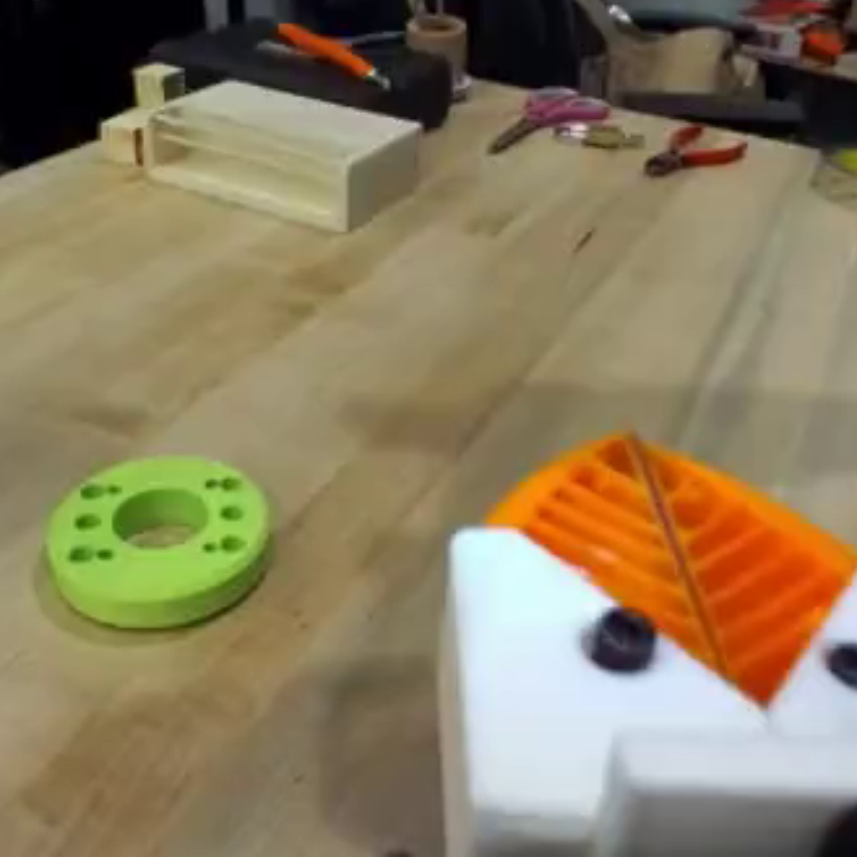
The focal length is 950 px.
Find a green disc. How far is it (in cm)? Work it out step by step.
Pixel: (157, 548)
Opposite edges: (48, 543), (266, 543)
Size in pixels = 266 - 48 = 218 px
Real size ≈ 8.5 cm
Distance = focal length * real size / size in pixels = 950 * 8.5 / 218 = 37.0 cm
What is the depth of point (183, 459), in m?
0.418
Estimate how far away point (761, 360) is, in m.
0.564
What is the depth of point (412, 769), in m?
0.320
